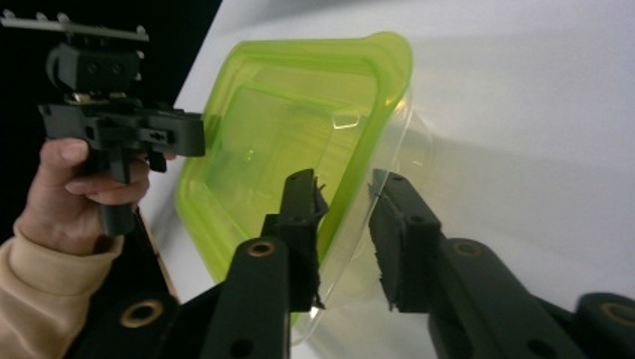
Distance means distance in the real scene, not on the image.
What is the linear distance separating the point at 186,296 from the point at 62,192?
0.129 metres

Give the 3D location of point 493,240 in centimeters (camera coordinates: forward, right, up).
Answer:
(11.3, 6.2, -2.1)

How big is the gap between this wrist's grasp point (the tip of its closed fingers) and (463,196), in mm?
50

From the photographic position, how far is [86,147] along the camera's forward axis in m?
0.223

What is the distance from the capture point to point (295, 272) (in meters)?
0.072

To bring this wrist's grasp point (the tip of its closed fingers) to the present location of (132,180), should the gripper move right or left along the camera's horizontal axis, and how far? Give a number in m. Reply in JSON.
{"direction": "left", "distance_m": 0.159}

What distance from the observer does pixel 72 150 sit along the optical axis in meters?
0.221

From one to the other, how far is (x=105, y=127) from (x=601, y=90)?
0.837ft

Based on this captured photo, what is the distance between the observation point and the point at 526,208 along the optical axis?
0.357 ft

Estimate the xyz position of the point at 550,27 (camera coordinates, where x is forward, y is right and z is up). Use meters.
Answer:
(0.121, 0.087, 0.057)

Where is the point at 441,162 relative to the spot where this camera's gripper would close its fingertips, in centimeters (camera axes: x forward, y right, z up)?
(2.5, 4.3, 1.4)

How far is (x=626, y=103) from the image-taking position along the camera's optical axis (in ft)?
0.321

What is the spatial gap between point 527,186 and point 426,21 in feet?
0.335

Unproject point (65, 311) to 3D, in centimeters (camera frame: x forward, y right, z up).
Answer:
(31.3, -24.4, -12.9)

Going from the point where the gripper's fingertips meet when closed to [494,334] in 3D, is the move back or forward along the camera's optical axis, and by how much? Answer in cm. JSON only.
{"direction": "back", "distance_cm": 6.8}

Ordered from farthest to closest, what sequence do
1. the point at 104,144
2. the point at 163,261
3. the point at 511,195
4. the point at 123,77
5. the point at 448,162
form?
the point at 163,261 → the point at 123,77 → the point at 104,144 → the point at 448,162 → the point at 511,195

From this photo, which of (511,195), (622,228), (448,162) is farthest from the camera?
(448,162)

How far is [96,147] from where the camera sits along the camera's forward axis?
0.218 m

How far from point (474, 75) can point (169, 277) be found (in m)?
0.299

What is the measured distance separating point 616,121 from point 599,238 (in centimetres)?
3.6

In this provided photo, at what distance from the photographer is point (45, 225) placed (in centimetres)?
27.9

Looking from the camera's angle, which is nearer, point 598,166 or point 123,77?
point 598,166

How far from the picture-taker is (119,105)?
248 mm

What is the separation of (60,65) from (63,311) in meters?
0.233

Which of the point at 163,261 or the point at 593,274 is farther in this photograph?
the point at 163,261

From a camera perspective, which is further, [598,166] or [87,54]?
[87,54]

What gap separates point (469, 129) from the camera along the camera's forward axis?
0.433 feet
